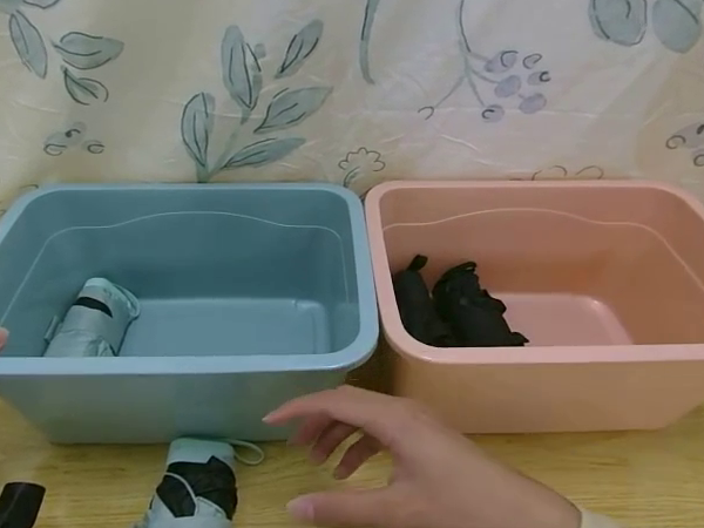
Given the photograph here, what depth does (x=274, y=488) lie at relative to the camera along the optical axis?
48.8 centimetres

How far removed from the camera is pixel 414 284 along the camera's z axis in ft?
1.931

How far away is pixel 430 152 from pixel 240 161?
0.190m

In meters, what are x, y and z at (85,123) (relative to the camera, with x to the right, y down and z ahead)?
(-0.246, -0.143, 0.484)

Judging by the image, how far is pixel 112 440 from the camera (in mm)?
499

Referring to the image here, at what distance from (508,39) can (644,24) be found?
110mm

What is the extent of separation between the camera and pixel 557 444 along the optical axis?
52.5 cm

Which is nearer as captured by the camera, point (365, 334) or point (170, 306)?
point (365, 334)

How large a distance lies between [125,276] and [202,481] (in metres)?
0.269

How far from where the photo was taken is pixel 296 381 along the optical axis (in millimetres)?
479

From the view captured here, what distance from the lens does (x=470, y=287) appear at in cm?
59.7

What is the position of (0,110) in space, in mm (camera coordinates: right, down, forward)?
(-312, -151, 462)

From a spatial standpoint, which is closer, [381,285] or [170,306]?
[381,285]

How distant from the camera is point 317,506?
12.43 inches

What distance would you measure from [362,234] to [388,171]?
0.383 feet

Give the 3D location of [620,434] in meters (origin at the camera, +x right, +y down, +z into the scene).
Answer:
(0.245, 0.172, 0.537)

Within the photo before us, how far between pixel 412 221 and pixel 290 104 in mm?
192

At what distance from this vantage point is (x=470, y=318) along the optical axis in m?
0.577

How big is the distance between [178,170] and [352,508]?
1.210 ft

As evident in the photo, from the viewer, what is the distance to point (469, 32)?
454mm
